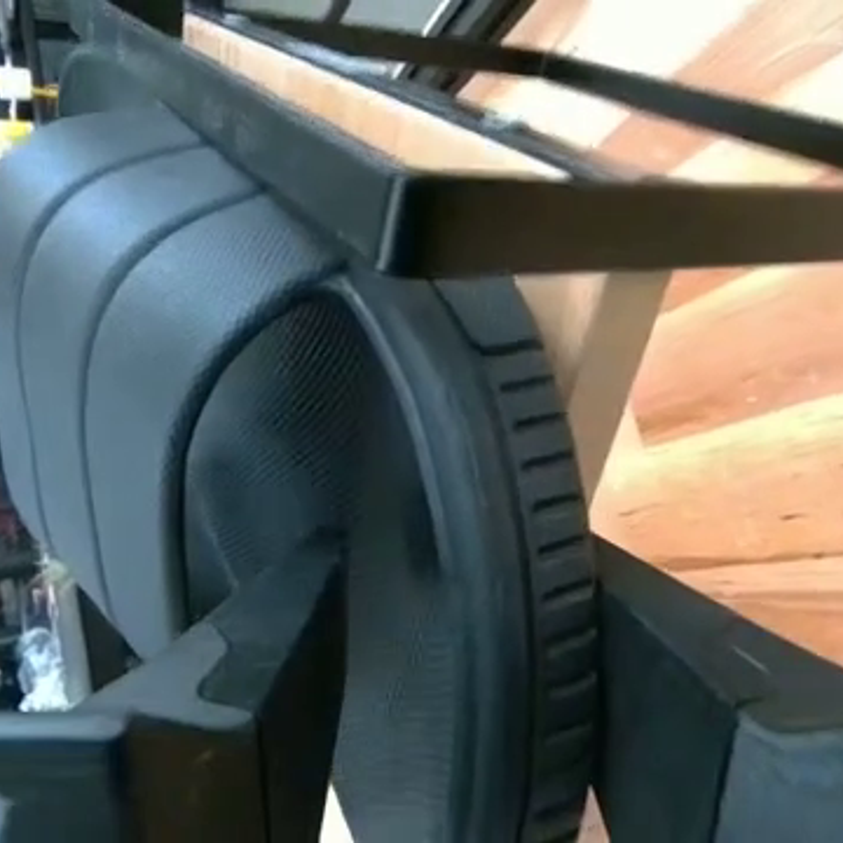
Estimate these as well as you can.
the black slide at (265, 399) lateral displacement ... Left 2.6 cm
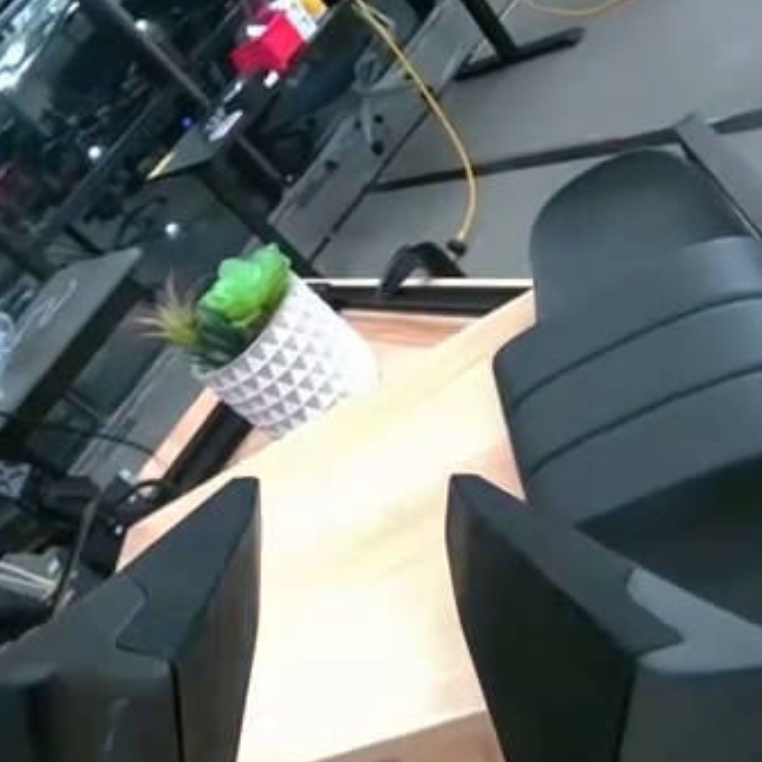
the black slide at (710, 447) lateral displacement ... Right 9.0 cm
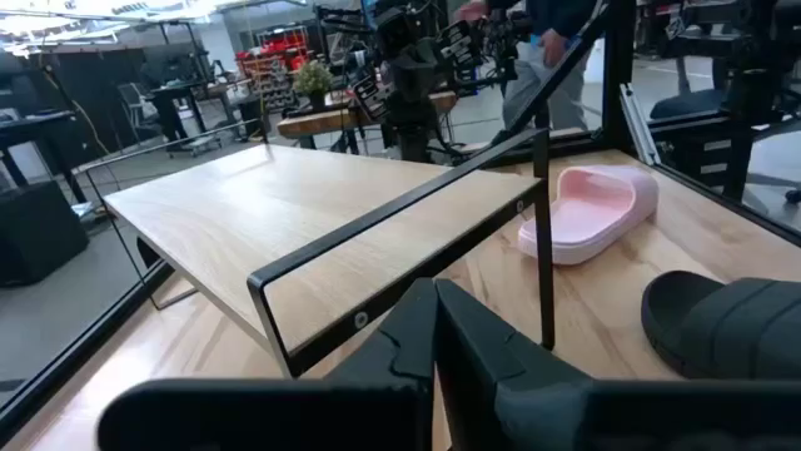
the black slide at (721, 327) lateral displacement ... Right 19.1 cm
